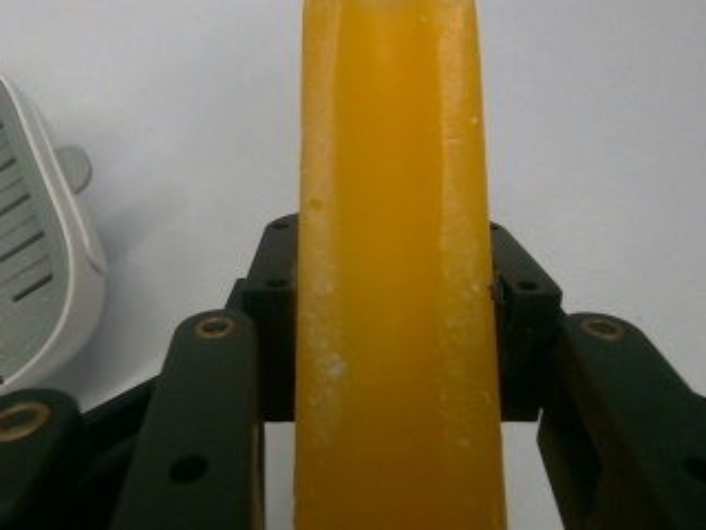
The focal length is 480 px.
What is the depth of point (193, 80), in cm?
23.6
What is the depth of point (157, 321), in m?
0.205
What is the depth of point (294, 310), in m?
0.083
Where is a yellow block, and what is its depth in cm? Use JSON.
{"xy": [398, 403], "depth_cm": 7.5}
